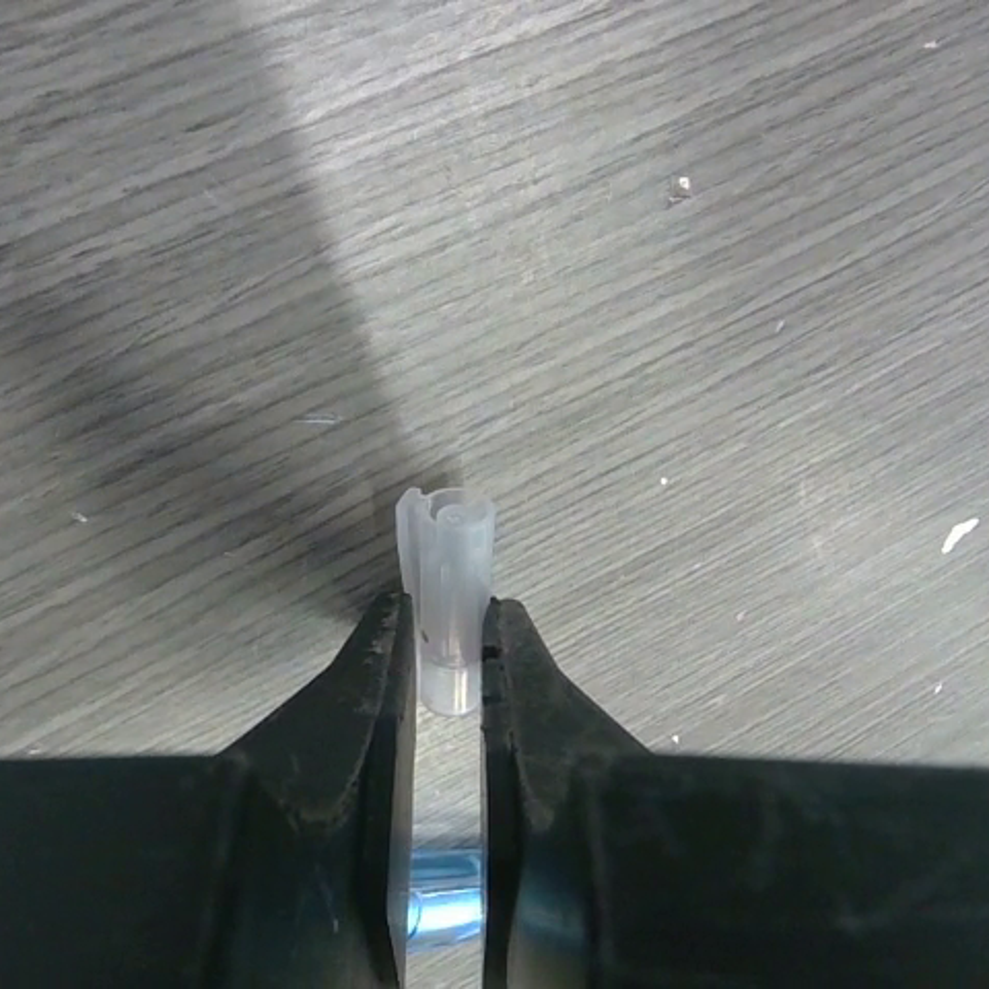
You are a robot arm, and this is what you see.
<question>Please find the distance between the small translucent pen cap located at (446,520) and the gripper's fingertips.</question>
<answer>1.8 centimeters</answer>
